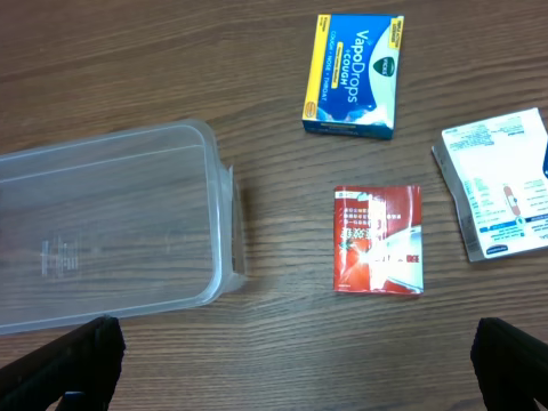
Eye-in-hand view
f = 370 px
tcp to the red packet along the approach axis, how far
A: 15.1 inches
B: 7.9 inches
B

Tell me whether the jaws would still fall short of the blue box seen at (349,104) once pushed 20 inches along their axis.
A: Yes
B: No
B

Please give the horizontal and the vertical move that line up the jaws with the blue box seen at (349,104).
A: 1.9 inches to the left and 0.6 inches up
B: 1.9 inches to the right and 0.6 inches up
B

Am I closer to the container seen at (109,207) or to the white box seen at (520,216)?
A: the container
B: the white box
B

left or right of the jaws: the red packet
A: right
B: left
A

